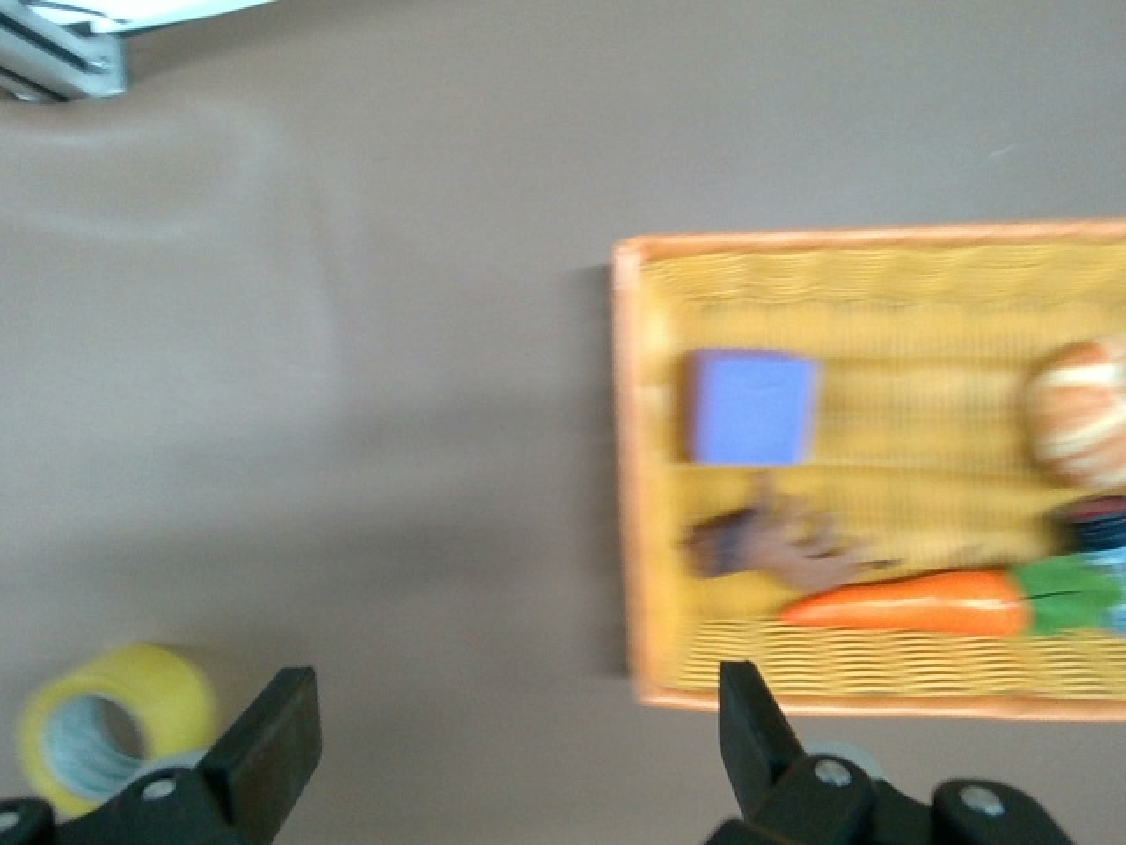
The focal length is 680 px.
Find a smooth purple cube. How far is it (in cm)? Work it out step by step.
Pixel: (752, 395)
Edges: (694, 405), (813, 410)
Size in the image = √((813 − 694)² + (410 − 405)²) = 119 px
Physical size ≈ 6.9 cm
Depth = focal length × physical size / size in the image = 680 × 6.9 / 119 = 39.4 cm
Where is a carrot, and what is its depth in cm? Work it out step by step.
Pixel: (975, 602)
Edges: (796, 603), (1028, 603)
Size in the image = 1028 − 796 = 232 px
Physical size ≈ 13.9 cm
Depth = focal length × physical size / size in the image = 680 × 13.9 / 232 = 40.7 cm
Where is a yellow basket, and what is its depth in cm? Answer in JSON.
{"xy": [924, 324], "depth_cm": 44.0}
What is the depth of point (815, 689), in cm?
41.6
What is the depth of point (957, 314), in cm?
43.8
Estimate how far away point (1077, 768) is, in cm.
46.2
